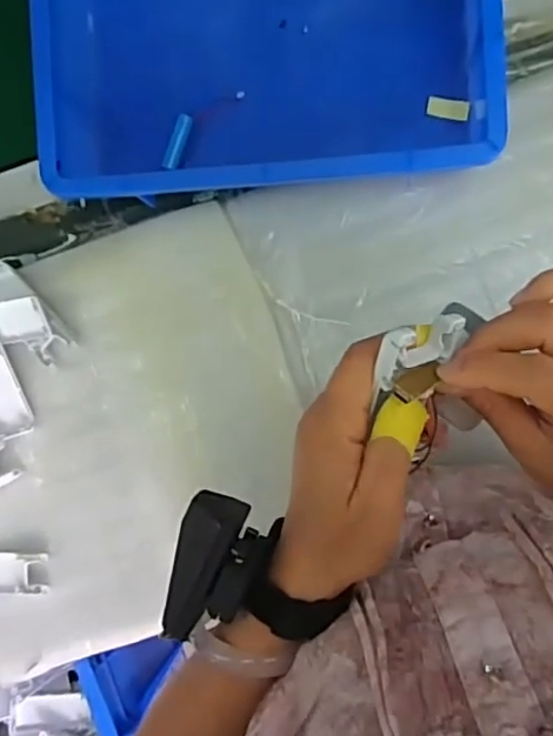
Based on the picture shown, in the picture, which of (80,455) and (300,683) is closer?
(300,683)

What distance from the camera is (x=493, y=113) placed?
1.587 ft

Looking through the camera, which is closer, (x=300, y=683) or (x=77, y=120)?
(x=300, y=683)

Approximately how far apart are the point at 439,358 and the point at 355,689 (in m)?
0.153

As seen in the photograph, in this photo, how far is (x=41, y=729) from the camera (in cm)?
71.7

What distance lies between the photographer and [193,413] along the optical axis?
1.897 ft

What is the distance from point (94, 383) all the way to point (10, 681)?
29.3cm

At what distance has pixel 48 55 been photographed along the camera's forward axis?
1.779ft

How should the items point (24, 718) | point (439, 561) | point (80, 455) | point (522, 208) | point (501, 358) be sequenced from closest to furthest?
point (501, 358), point (439, 561), point (522, 208), point (80, 455), point (24, 718)

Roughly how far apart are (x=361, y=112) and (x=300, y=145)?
0.195ft

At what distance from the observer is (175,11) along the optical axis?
58.3cm

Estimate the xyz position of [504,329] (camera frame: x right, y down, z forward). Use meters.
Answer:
(0.104, -0.017, 0.292)

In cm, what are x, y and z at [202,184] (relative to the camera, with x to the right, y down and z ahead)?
(-6.3, -16.1, 58.5)

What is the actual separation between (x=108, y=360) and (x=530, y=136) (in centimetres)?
40.7

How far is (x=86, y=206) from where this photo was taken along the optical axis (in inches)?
24.06

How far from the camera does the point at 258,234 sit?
0.581 m

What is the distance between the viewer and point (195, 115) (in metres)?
0.582

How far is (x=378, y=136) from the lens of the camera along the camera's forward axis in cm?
56.7

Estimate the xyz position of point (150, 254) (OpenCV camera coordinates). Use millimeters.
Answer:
(-110, -100, 590)

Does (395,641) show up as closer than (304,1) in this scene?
Yes

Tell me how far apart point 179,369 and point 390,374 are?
12.68 inches

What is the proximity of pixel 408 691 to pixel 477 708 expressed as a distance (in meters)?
0.030

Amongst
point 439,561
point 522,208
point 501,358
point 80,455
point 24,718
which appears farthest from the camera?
point 24,718
